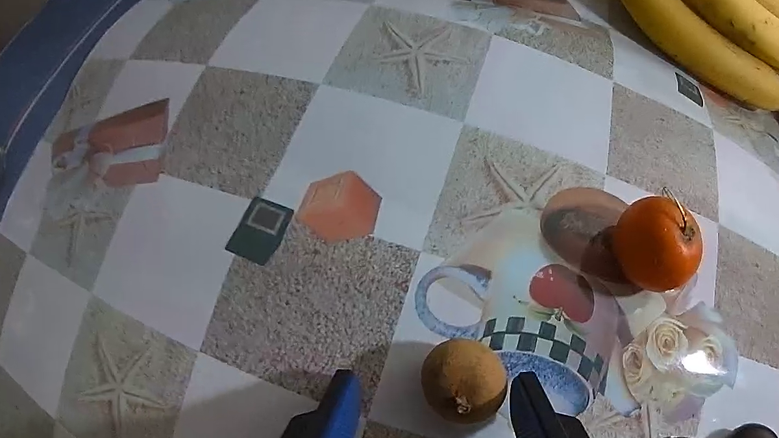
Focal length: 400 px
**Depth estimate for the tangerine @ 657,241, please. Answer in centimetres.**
The camera is 12.3 centimetres from the tangerine @ 657,241.

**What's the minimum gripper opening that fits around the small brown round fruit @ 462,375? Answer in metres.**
I'd put it at 0.025 metres.

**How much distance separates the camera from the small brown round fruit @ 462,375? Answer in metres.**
Estimated at 0.111 metres.

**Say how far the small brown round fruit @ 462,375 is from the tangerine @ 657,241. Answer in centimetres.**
Close to 8.2 centimetres.

